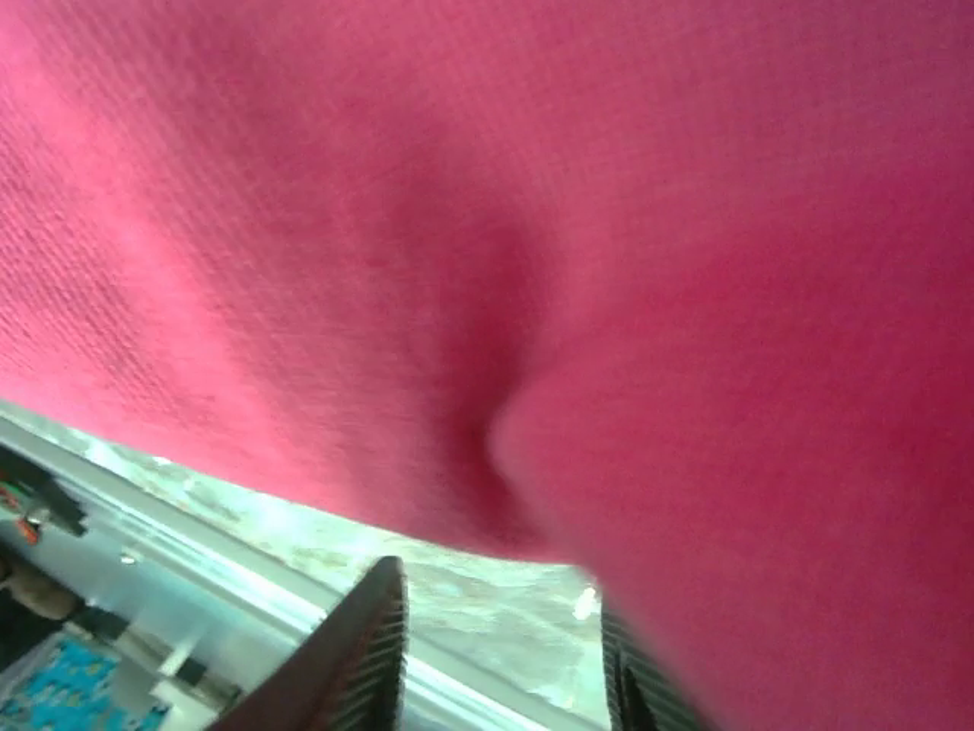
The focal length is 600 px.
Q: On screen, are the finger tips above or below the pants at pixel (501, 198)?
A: Below.
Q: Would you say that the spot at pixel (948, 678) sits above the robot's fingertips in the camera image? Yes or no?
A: No.
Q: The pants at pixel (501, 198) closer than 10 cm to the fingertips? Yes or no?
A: Yes.
